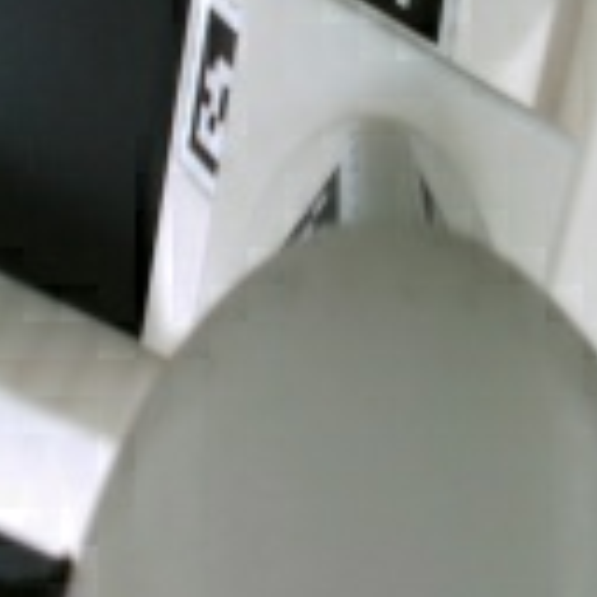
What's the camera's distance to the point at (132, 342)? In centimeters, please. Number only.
19.3
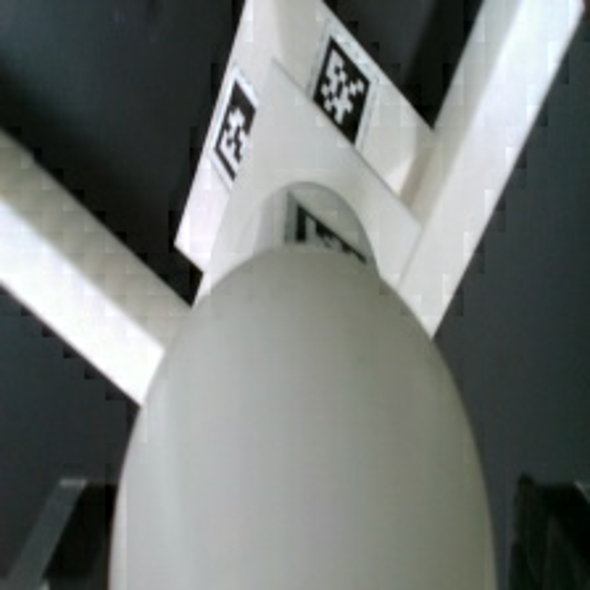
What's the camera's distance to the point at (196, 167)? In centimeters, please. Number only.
19.3
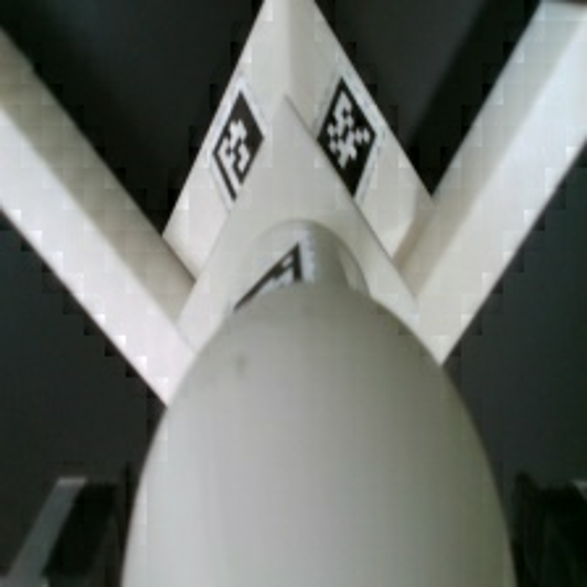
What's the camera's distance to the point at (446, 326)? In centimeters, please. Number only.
17.0
